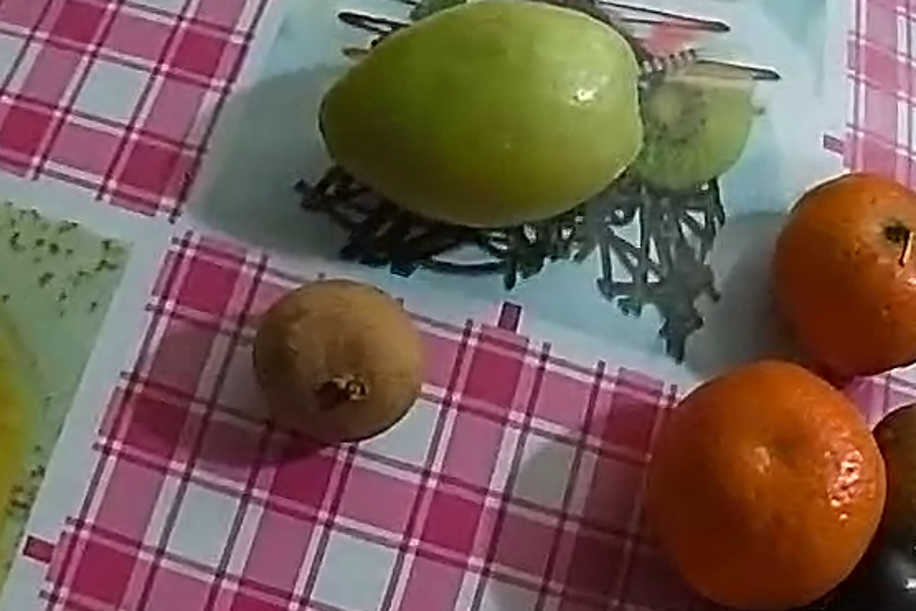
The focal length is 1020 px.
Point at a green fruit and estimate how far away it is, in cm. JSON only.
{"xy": [495, 113], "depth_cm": 15.6}
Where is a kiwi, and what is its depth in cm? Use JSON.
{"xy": [340, 357], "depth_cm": 15.4}
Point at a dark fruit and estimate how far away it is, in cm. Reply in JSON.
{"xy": [890, 603], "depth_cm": 14.5}
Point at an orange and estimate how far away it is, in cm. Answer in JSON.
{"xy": [761, 469], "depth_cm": 14.1}
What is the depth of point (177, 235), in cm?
18.3
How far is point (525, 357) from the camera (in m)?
0.178
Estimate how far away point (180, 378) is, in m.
0.175
